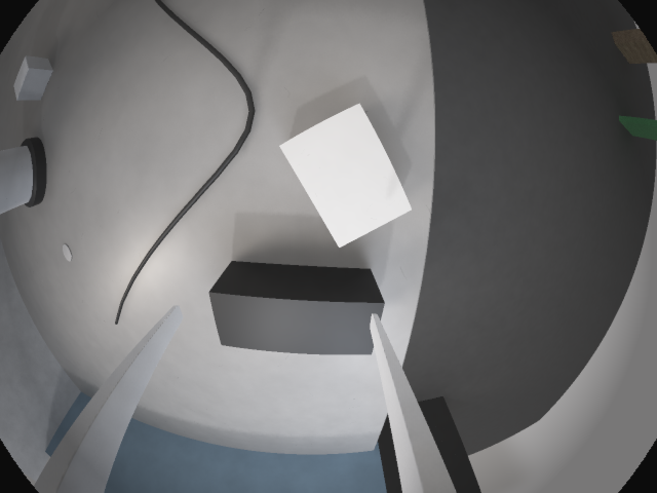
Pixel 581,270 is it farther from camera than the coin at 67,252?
yes
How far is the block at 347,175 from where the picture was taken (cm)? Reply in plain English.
From the viewpoint of this photo, the block at 347,175 is 12.5 cm away.
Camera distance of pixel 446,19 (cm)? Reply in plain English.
Measured from the camera, pixel 446,19 is 55.9 cm away.
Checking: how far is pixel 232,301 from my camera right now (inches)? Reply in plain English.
From where the picture was taken, pixel 232,301 is about 5.3 in away.
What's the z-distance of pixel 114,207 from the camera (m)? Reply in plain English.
The z-distance from the camera to pixel 114,207 is 0.150 m.
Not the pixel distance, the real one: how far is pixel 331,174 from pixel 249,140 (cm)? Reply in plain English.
As the crow flies, pixel 331,174 to pixel 249,140 is 6.5 cm.
